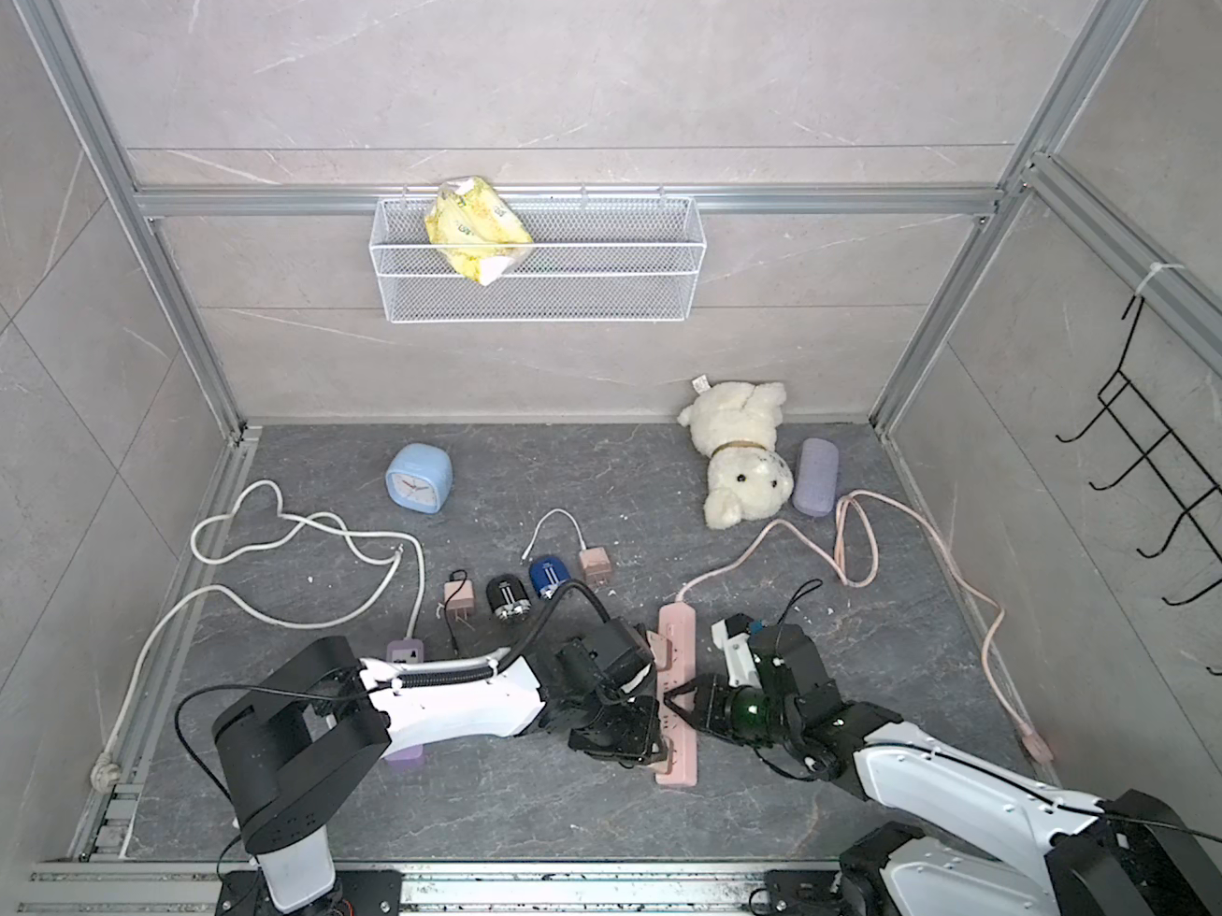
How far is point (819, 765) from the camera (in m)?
0.641
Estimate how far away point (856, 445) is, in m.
1.200
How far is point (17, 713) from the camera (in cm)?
76.1
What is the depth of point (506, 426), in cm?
122.6
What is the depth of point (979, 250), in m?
0.979
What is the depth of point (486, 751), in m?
0.868
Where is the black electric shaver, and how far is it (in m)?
(509, 599), 0.965 m
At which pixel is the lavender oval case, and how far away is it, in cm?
(816, 491), 109.6 cm
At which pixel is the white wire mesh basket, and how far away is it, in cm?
(630, 255), 91.9 cm
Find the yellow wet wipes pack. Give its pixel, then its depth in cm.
(469, 219), 88.2 cm
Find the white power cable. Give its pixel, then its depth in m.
(352, 536), 1.064 m
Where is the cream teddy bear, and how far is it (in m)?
(748, 475), 1.051 m
